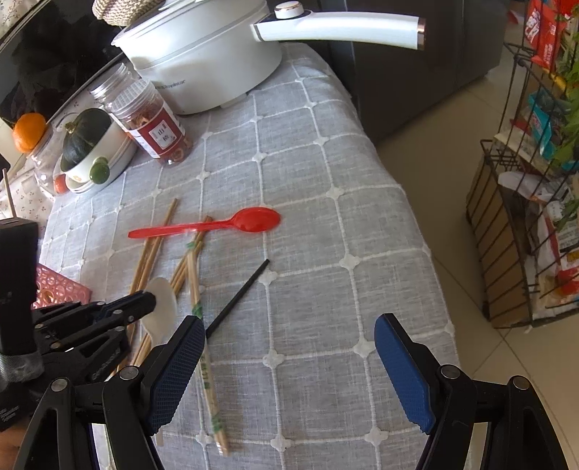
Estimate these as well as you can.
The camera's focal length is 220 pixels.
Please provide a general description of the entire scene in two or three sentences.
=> A table covered with a grey checked cloth holds a red spoon, a pale spoon, several thin sticks, a jar and a large white pot with a handle. Dark gripper fingers with blue edges extend into view from the bottom. A wire rack containing colourful packets stands on the tiled floor to the right.
Identify whichever of the white spoon at pixel (x=163, y=304) and the spot at (x=308, y=391) lies farther from the camera.
=> The white spoon at pixel (x=163, y=304)
What's the distance to the spot at (x=191, y=326) from the camera position? A rough figure will do. Say it as you would aloud.
=> Ten centimetres
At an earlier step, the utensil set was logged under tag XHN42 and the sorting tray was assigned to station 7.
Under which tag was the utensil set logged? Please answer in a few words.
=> Tag XHN42
what's the gap in depth from the spot at (x=380, y=208) to the spot at (x=83, y=294)
A rough figure will do. Say it as you would aloud.
=> Four centimetres
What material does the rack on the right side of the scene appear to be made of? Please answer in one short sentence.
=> The rack appears to be made of metal wire.
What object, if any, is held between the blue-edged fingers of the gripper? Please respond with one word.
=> Nothing
How far apart are the spot at (x=191, y=326) and the white spoon at pixel (x=163, y=304) in real space, point to point? A rough figure will do. Say it as you would aloud.
=> Fourteen centimetres
